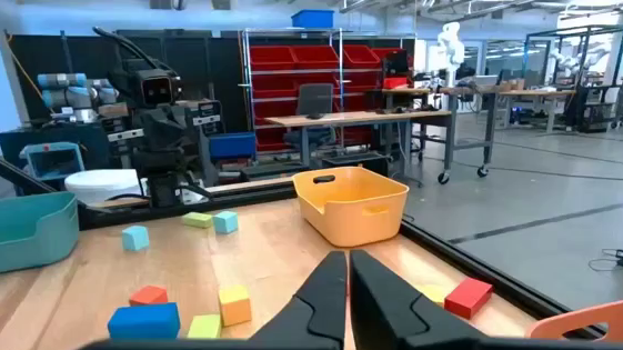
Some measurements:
Which direction, left or right, would you tug the red block at x=468, y=298 to get it nearer the middle of the image? Left.
Panning which way, right or left, would carry the red block at x=468, y=298 out of view before it ever reaches the centre? Left.
